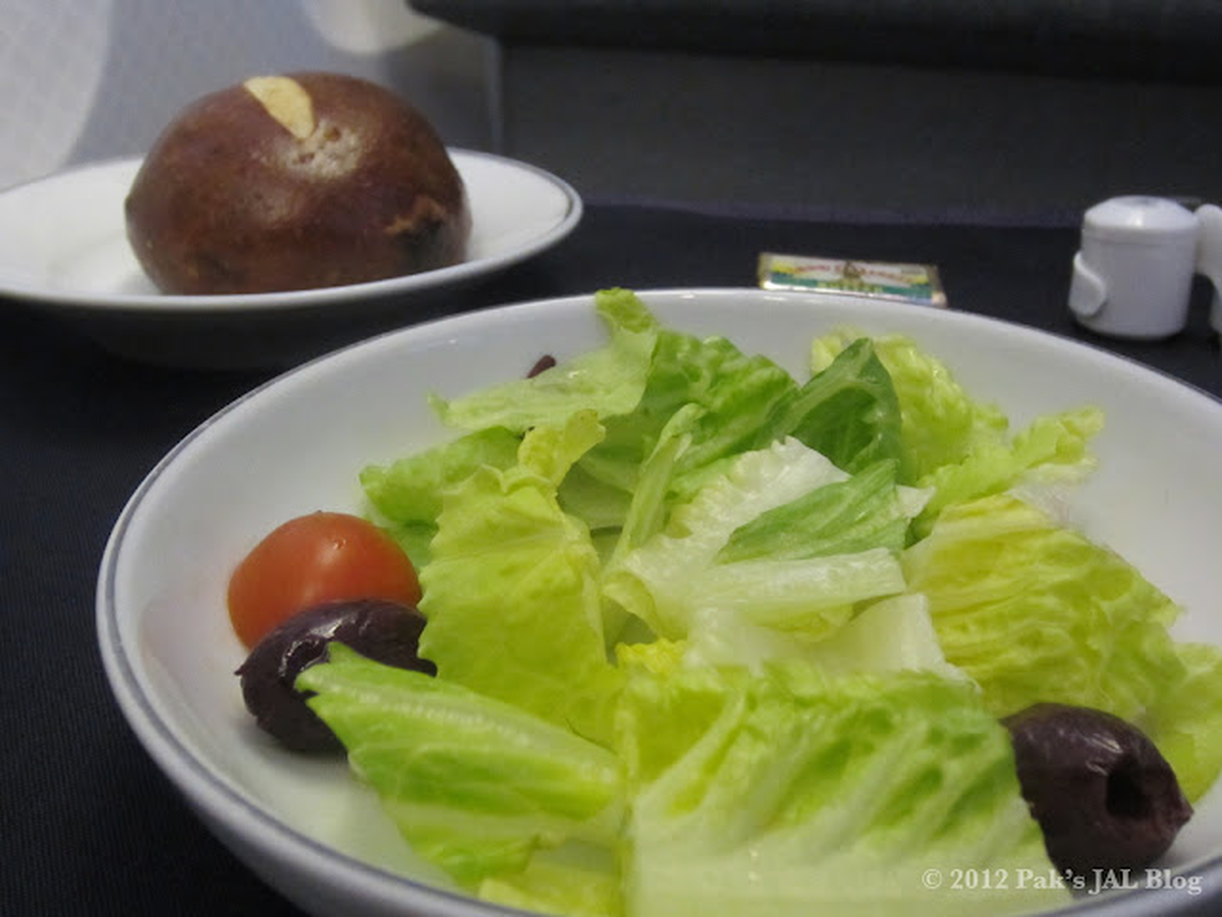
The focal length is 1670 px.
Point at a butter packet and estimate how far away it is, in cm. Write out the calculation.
Location: (852, 277)
Opposite edges: (758, 268), (942, 289)
Size in the image = sqrt((942 - 758)^2 + (289 - 268)^2) = 185 px
Real size ≈ 4.1 cm
Depth = focal length * real size / size in the image = 1670 * 4.1 / 185 = 37.0 cm
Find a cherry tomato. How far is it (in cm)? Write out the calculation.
Location: (316, 572)
Opposite edges: (230, 595), (401, 549)
Size in the image = sqrt((401 - 230)^2 + (595 - 549)^2) = 177 px
Real size ≈ 2.3 cm
Depth = focal length * real size / size in the image = 1670 * 2.3 / 177 = 21.7 cm
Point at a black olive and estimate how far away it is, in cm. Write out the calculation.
Location: (310, 648)
Opposite edges: (249, 709), (411, 606)
Size in the image = sqrt((411 - 249)^2 + (709 - 606)^2) = 192 px
Real size ≈ 2.2 cm
Depth = focal length * real size / size in the image = 1670 * 2.2 / 192 = 19.1 cm
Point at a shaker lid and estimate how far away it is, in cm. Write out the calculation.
Location: (1138, 220)
Opposite edges: (1083, 220), (1196, 220)
Size in the image = 1196 - 1083 = 113 px
Real size ≈ 2.4 cm
Depth = focal length * real size / size in the image = 1670 * 2.4 / 113 = 35.5 cm
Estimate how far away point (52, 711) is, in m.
0.223
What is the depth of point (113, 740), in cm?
21.9
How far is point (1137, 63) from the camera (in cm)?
45.4
